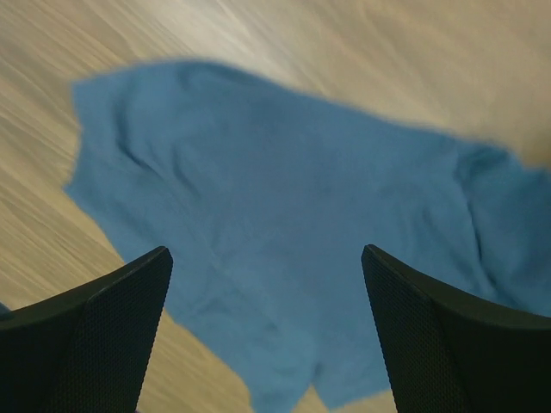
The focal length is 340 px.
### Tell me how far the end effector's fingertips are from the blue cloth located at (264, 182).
~0.164 m.

